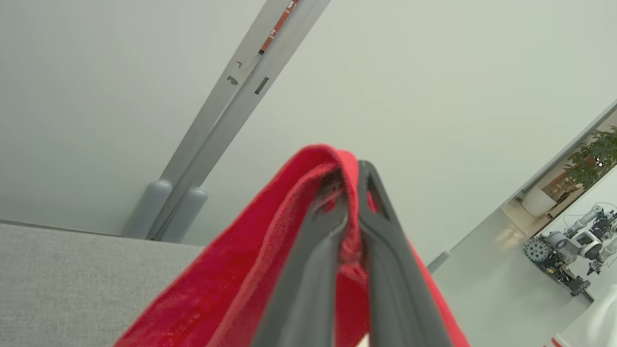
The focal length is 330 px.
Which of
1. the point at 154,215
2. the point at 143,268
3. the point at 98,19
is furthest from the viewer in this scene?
the point at 154,215

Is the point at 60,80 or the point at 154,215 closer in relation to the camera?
the point at 60,80

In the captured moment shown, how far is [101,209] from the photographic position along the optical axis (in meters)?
0.616

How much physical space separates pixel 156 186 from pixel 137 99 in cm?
17.6

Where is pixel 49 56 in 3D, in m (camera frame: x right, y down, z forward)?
(-0.332, -0.151, 0.430)

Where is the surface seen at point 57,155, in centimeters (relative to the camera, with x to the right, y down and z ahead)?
(-38.1, -2.8, 52.2)

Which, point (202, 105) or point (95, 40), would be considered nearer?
point (95, 40)

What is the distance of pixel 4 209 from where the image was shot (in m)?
0.550

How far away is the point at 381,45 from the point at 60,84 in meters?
0.494

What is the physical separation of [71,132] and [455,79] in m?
0.712

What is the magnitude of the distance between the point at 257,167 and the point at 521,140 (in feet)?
2.622

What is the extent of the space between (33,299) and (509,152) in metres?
1.088

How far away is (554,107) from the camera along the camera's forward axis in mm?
890

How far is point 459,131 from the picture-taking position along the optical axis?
0.809 m

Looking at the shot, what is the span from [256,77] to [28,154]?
354 mm

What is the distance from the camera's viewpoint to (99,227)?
639 mm

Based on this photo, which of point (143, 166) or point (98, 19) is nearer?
point (98, 19)

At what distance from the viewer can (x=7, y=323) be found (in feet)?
0.763

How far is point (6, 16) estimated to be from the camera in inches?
15.27

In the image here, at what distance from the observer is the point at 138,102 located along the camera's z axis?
1.663 feet

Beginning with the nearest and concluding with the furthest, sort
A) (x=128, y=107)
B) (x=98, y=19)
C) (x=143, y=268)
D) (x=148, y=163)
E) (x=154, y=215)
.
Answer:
(x=143, y=268) < (x=98, y=19) < (x=128, y=107) < (x=148, y=163) < (x=154, y=215)

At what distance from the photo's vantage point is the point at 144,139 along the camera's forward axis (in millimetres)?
553

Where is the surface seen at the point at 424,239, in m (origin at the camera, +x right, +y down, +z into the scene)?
(0.397, 0.228, 1.115)
